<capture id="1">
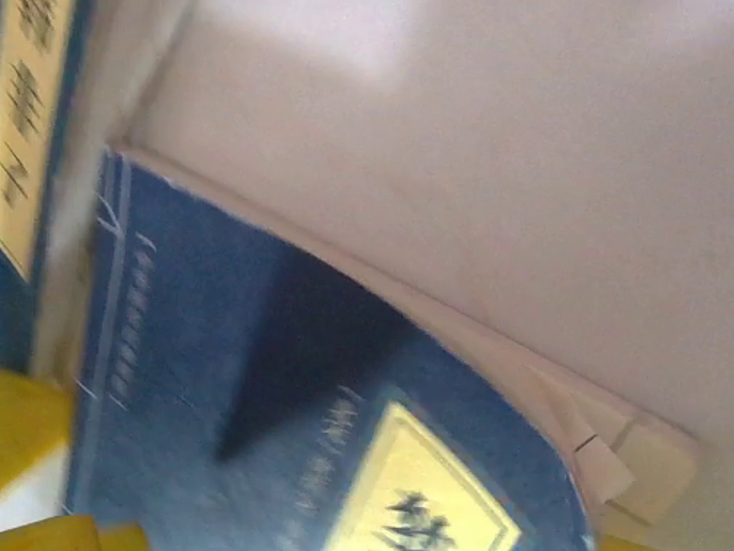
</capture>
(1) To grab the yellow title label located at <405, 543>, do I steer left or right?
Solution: Right, judging by the image.
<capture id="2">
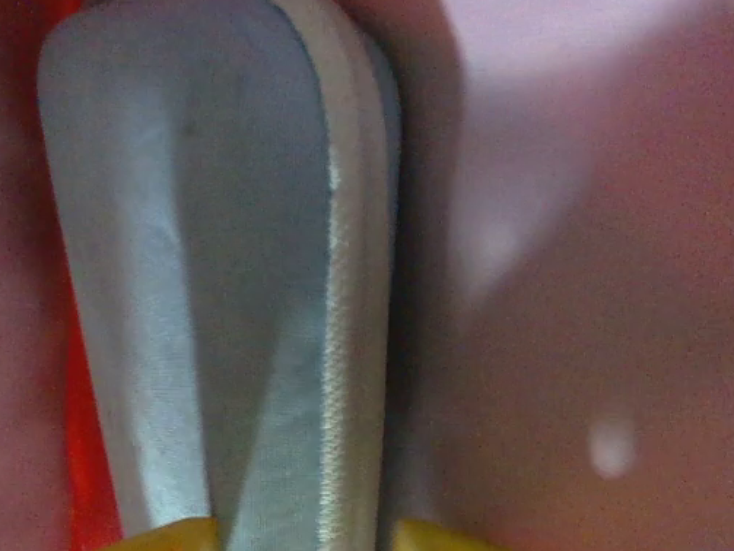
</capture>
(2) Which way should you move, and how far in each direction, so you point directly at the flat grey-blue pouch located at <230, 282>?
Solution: Move 10 mm left and 45 mm up to align with the flat grey-blue pouch located at <230, 282>.
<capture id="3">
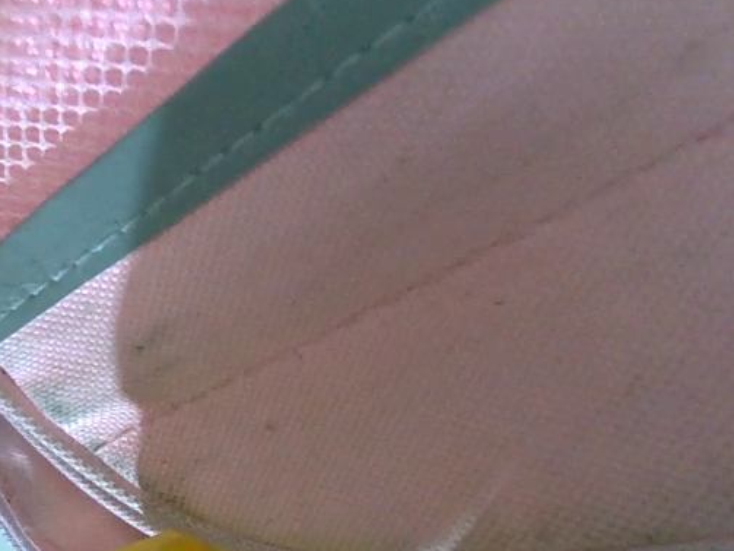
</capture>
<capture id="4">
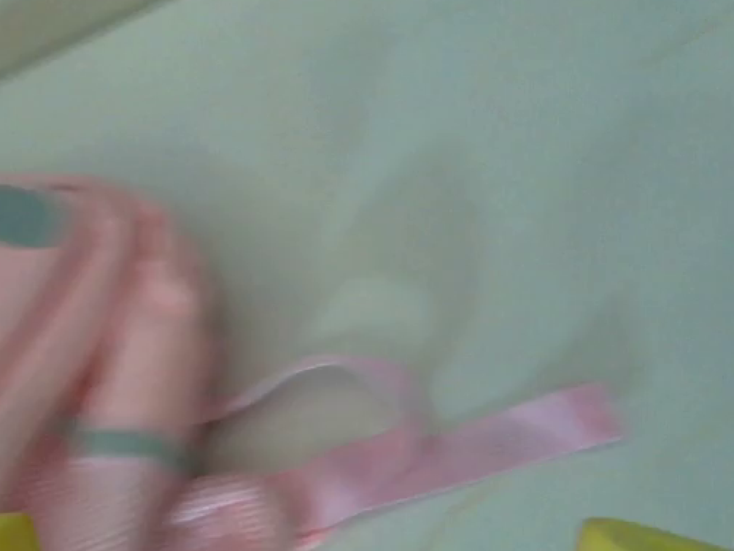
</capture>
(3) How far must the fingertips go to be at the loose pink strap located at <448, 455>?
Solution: approx 158 mm
